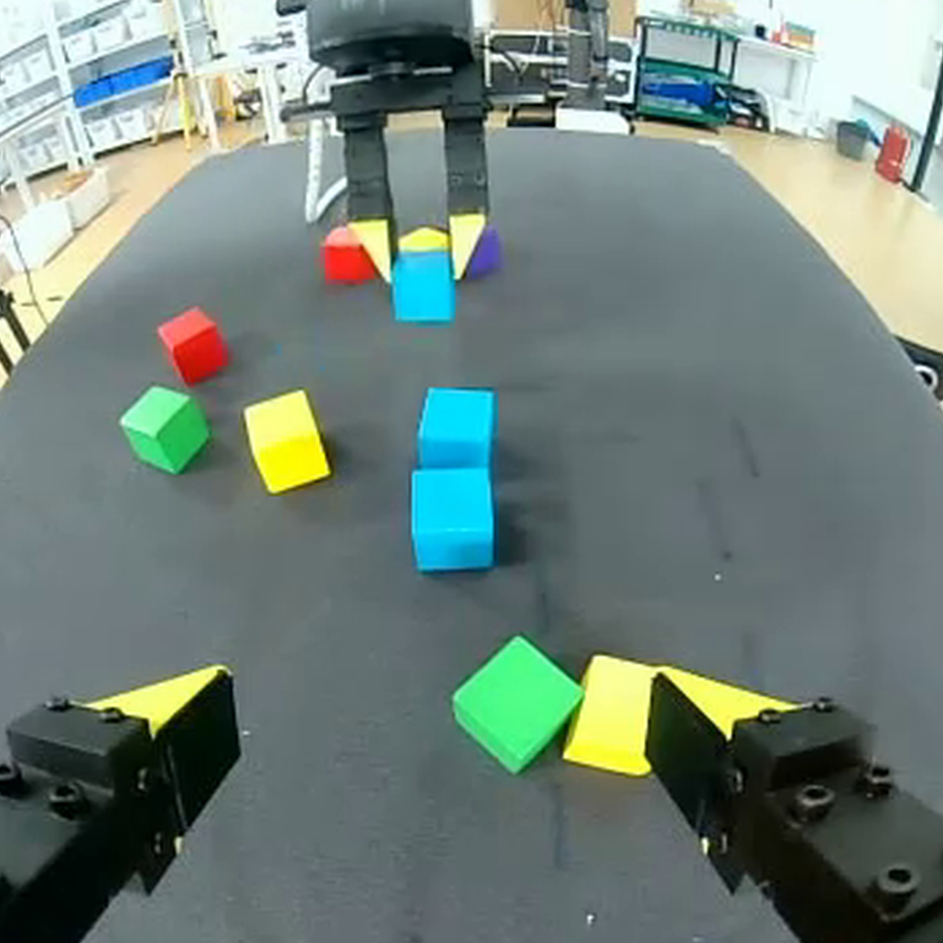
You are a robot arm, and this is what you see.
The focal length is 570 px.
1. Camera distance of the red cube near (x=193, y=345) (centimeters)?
29.9 centimeters or so.
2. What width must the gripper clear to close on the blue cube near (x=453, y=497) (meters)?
It's about 0.029 meters across.
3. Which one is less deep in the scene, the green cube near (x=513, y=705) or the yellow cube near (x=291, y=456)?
The green cube, by the look of it.
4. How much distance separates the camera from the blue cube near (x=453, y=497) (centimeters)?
Depth: 21.7 centimeters.
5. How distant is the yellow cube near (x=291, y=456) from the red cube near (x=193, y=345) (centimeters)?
approx 11.6 centimeters
